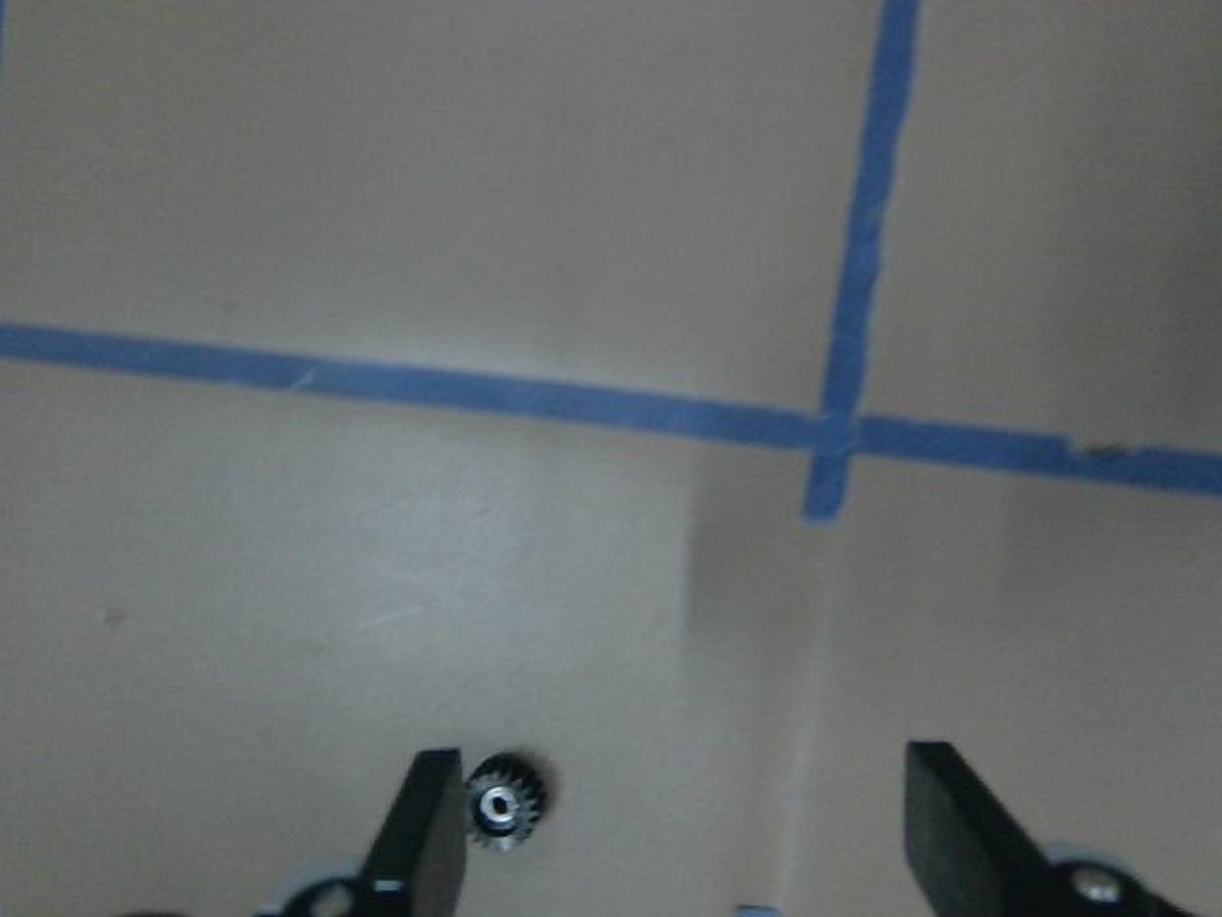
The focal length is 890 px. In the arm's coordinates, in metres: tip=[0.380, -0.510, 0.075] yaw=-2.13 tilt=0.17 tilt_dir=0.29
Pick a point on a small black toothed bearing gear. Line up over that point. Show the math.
Small black toothed bearing gear: at (506, 793)
Where the gripper would land: (697, 681)
Gap right in the picture ≈ -0.049 m
Gap up in the picture ≈ -0.029 m
Picture right, in the arm's axes = (cos(yaw), sin(yaw)) = (cos(-2.13), sin(-2.13)) = (-0.531, -0.848)
Picture up, in the arm's axes = (-sin(yaw), cos(yaw)) = (0.848, -0.531)
Move = gap right × picture right + gap up × picture up = -0.049 × (-0.531, -0.848) + (-0.029) × (0.848, -0.531) = (0.001, 0.057) m
Goal = tip + move = (0.380, -0.510) + (0.001, 0.057) = (0.381, -0.453) m
Distance to move = √(0.001² + 0.057²) = 0.057 m
Already lined up (within 0.02 m)? 0.057 ≥ 0.02, so no
